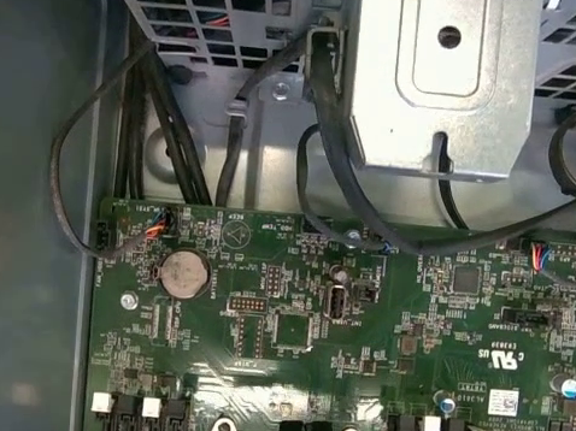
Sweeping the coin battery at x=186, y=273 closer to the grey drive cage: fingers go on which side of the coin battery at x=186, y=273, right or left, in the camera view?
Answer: left
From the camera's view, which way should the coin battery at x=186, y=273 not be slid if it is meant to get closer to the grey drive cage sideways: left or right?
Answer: left
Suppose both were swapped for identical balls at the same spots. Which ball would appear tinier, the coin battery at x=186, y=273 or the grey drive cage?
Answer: the coin battery
